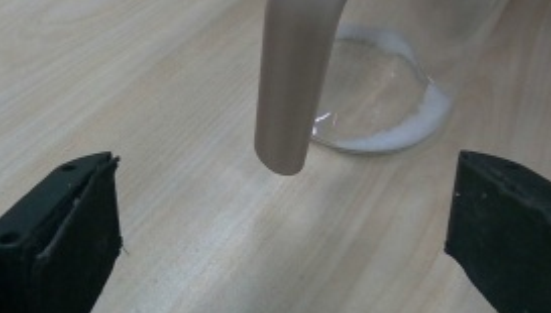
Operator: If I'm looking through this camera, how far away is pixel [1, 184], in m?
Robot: about 0.161m
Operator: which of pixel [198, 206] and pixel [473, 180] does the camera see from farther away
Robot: pixel [198, 206]
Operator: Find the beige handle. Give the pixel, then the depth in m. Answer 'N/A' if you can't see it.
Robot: [297, 61], 0.112m
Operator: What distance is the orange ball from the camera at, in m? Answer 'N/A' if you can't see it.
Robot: N/A
